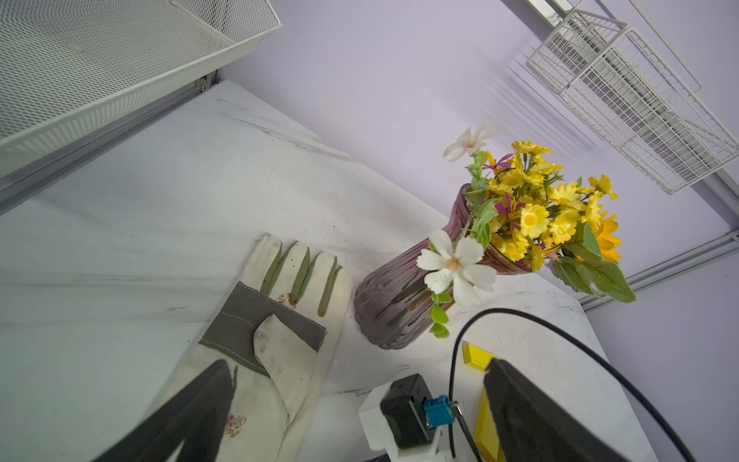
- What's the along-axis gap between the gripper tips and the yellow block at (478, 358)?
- Something like 231 millimetres.
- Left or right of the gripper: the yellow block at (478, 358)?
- I'm going with right.
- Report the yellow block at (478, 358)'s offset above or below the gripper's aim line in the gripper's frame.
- It's 288 millimetres down in the gripper's frame.
